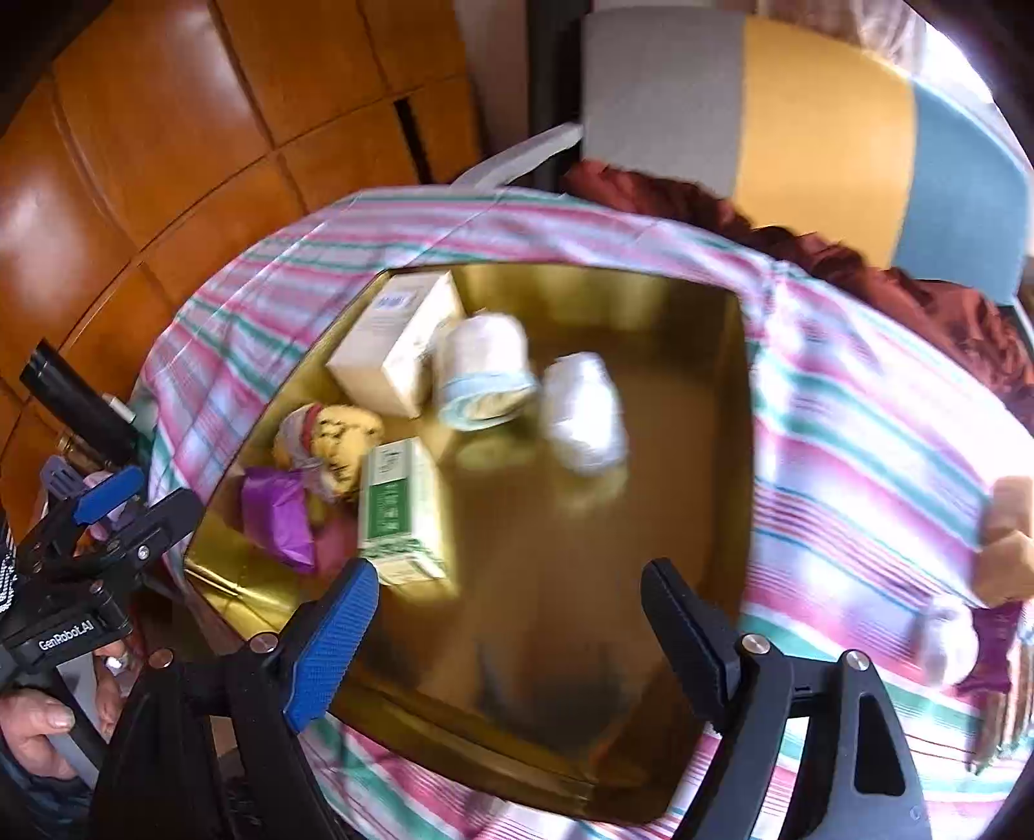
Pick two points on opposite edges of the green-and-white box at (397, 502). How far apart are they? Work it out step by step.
Actual size: about 7.4 cm
Opposite edges: (392, 441), (404, 584)
Size in the image = sqrt((404 - 392)^2 + (584 - 441)^2) = 144 px
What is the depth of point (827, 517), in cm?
16.8
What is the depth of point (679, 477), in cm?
20.2
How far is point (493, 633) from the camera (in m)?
0.18
